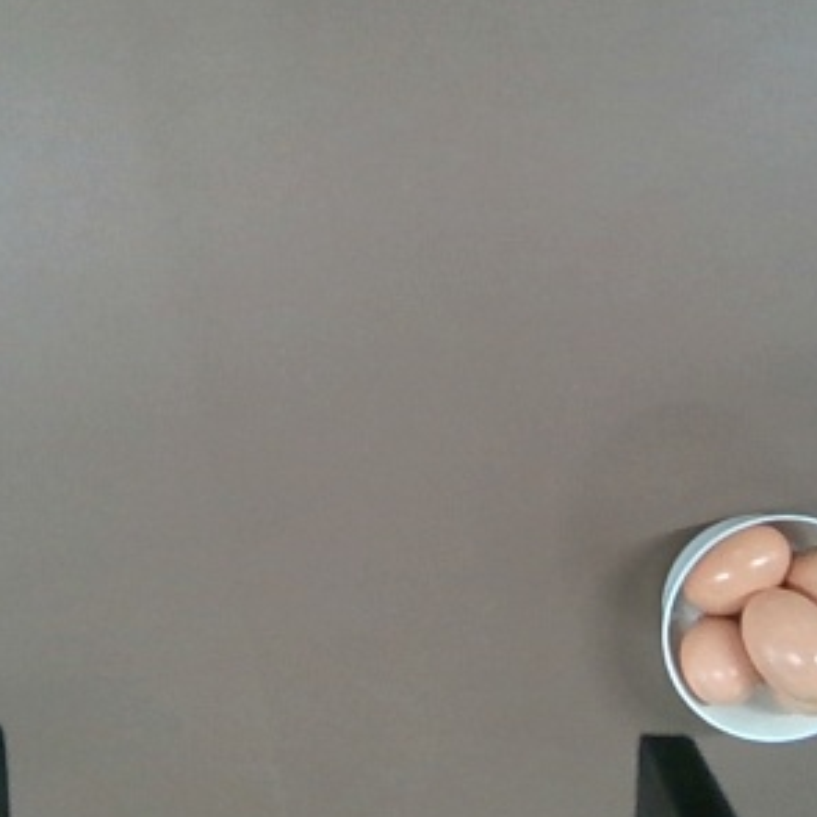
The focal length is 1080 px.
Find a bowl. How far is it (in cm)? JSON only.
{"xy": [757, 721], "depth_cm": 54.3}
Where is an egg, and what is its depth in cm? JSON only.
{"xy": [749, 558], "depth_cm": 53.6}
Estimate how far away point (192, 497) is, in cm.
56.8
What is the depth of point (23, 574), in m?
0.572
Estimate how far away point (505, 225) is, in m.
0.552
